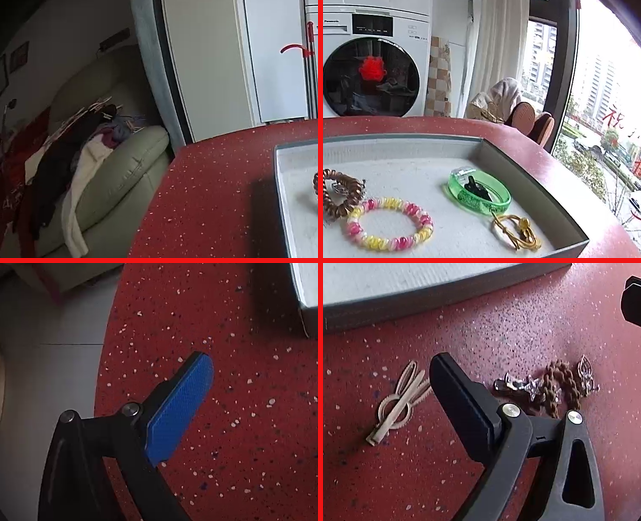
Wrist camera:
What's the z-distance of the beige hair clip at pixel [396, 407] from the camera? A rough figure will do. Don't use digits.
twelve centimetres
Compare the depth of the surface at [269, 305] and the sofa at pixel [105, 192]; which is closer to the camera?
the surface at [269, 305]
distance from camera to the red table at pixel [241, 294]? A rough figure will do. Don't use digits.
eighteen centimetres
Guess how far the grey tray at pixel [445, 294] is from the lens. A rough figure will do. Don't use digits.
fifteen centimetres
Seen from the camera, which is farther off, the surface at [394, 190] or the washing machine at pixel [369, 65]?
the washing machine at pixel [369, 65]
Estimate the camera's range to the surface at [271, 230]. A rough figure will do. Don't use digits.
twenty-three centimetres
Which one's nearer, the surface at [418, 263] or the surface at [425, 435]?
the surface at [425, 435]
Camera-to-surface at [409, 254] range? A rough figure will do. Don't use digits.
twenty centimetres
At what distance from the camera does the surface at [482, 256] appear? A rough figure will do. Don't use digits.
nineteen centimetres
